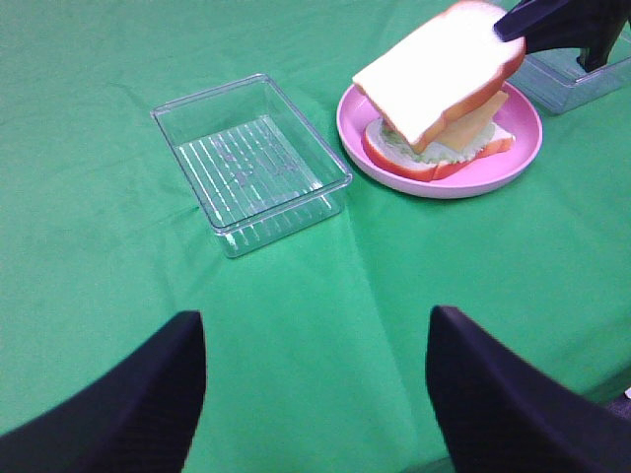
side shift to align with the bread slice at (446, 69) ... 0.115 metres to the right
Camera frame vertical offset sign from the gripper axis for the bread slice at (446, 69) ... up
